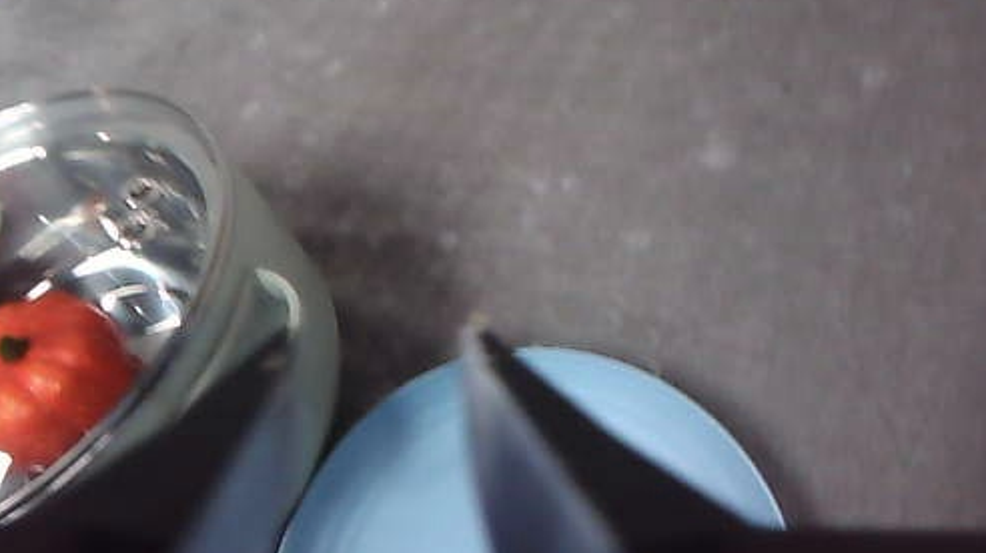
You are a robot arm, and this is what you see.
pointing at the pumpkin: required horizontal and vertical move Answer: Left by 147 mm / down by 149 mm
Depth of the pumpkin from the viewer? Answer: 388 mm
